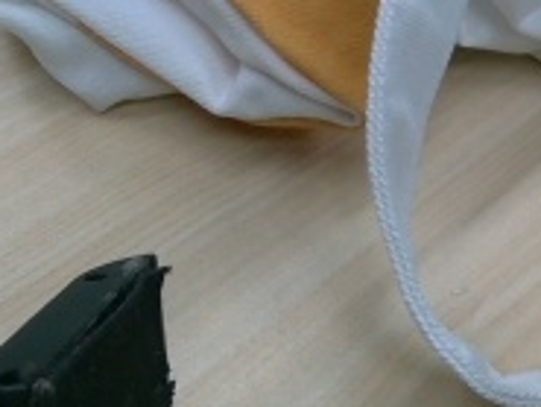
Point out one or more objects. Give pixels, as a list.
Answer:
- strap (393, 185)

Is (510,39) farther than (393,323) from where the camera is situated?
Yes

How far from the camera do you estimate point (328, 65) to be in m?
0.151

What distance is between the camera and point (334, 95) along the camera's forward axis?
0.502 feet

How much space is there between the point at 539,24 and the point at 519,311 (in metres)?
0.087

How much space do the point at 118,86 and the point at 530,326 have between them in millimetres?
124

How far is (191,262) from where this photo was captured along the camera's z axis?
0.506 ft

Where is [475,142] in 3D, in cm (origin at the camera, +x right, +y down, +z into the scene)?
(5.9, -1.8, 17.9)

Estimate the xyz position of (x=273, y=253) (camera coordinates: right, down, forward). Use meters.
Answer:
(0.001, 0.012, 0.156)

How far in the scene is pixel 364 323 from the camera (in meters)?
0.144

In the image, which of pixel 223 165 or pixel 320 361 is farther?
pixel 223 165

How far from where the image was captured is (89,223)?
0.161 metres

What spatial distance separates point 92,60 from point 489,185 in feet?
0.369

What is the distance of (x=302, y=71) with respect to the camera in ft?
0.501

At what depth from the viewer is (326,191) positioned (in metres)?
0.168

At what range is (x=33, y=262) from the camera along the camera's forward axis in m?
0.154

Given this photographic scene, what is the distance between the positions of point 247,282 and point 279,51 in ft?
0.180

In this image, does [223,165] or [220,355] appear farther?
[223,165]
